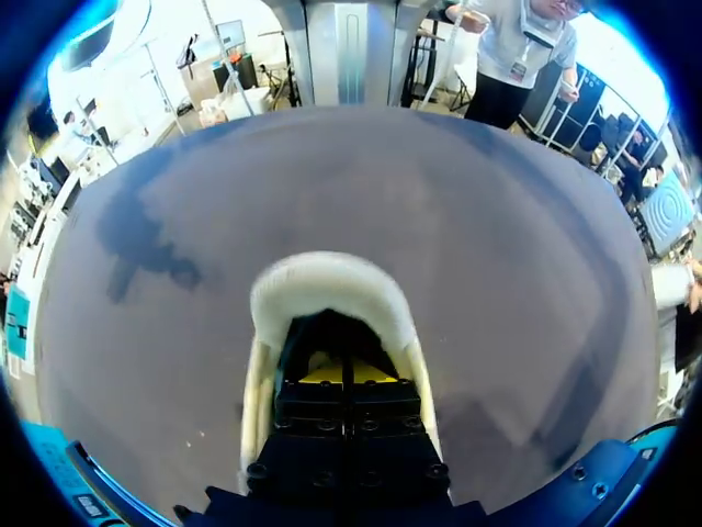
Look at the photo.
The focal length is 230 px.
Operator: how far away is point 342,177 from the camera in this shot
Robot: ~23.3 centimeters.
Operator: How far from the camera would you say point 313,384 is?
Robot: ~7.9 centimeters.
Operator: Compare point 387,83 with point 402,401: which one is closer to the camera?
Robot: Point 402,401.
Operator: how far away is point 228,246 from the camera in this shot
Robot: ~19.7 centimeters.
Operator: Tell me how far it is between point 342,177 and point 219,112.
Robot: ~220.7 centimeters.
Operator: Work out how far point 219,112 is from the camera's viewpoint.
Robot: ~152.7 centimeters.
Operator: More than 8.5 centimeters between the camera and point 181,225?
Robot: Yes.
